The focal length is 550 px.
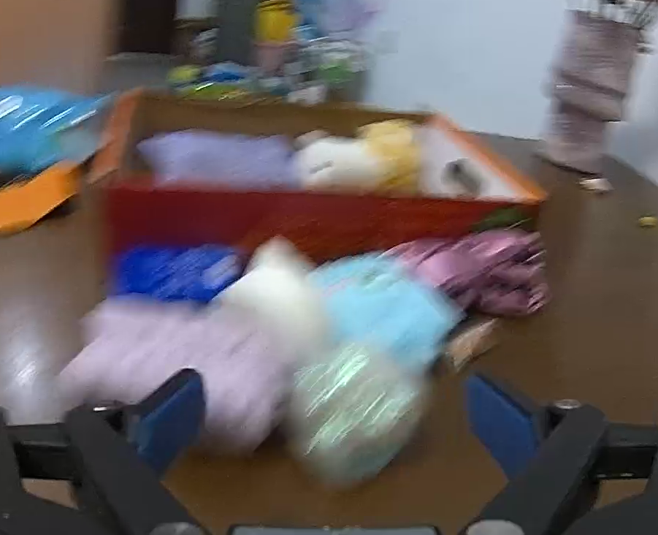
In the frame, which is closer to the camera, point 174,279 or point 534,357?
point 174,279

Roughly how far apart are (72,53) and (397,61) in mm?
1601

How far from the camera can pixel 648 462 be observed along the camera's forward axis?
0.269ft

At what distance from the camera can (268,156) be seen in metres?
0.500

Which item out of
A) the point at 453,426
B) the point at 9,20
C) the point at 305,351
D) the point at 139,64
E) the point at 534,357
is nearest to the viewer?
the point at 305,351

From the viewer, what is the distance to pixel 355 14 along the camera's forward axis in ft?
7.649

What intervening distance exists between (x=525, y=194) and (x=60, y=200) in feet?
1.244

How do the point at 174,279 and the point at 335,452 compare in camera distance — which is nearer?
the point at 335,452

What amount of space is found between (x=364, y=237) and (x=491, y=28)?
122.8 centimetres

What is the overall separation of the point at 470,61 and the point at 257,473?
1.470 meters

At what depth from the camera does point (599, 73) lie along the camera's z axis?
2.253ft

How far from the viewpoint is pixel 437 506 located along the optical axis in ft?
0.776

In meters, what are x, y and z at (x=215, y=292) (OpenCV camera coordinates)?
(-0.065, 0.015, 0.312)

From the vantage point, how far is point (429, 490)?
0.244 m

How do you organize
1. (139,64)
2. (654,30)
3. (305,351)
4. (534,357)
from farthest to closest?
1. (139,64)
2. (654,30)
3. (534,357)
4. (305,351)

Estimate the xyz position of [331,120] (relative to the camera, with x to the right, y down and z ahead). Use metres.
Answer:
(0.003, -0.155, 0.561)

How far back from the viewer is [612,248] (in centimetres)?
53.6

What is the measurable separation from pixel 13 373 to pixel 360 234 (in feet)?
0.792

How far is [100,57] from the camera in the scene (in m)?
0.540

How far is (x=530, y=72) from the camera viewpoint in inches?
47.64

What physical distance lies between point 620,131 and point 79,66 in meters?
0.931

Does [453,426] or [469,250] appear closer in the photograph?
[453,426]

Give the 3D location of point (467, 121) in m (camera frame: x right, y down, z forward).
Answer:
(0.397, -0.416, 1.491)
